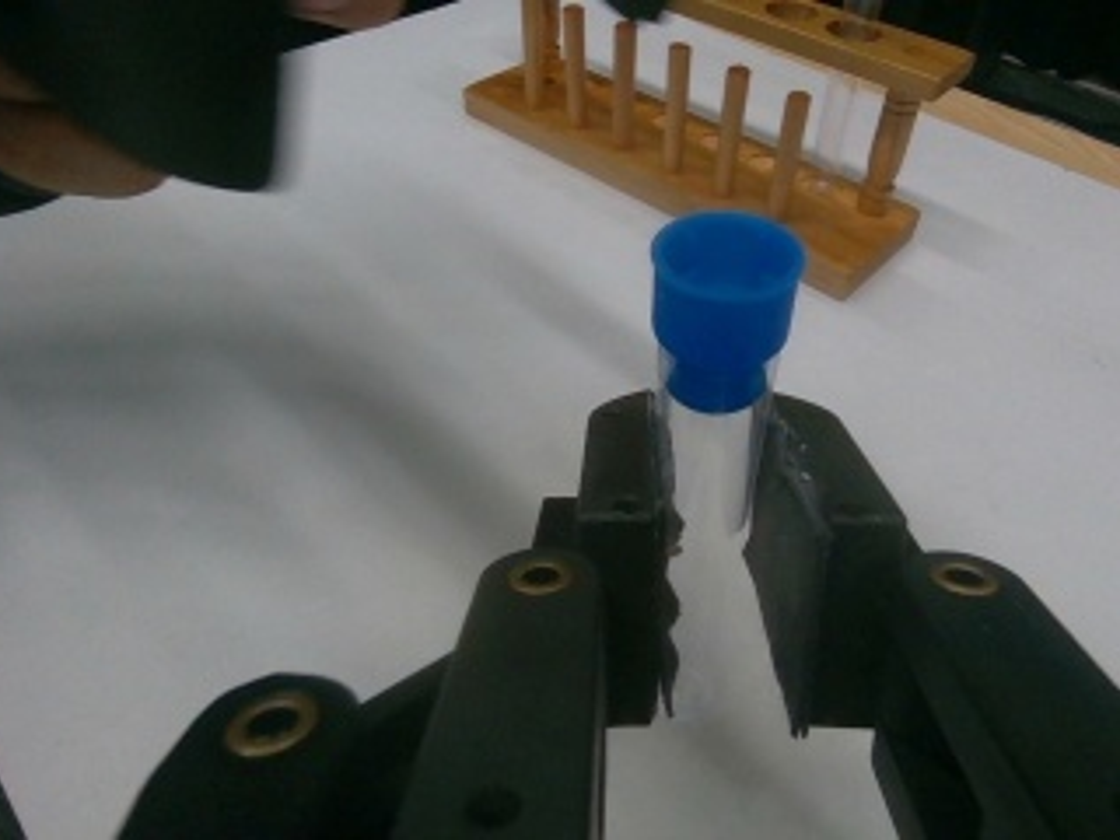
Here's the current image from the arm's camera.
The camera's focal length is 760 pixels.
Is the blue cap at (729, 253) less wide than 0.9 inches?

yes

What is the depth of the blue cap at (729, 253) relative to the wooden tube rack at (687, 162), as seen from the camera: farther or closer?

closer

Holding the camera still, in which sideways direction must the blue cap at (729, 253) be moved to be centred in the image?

left

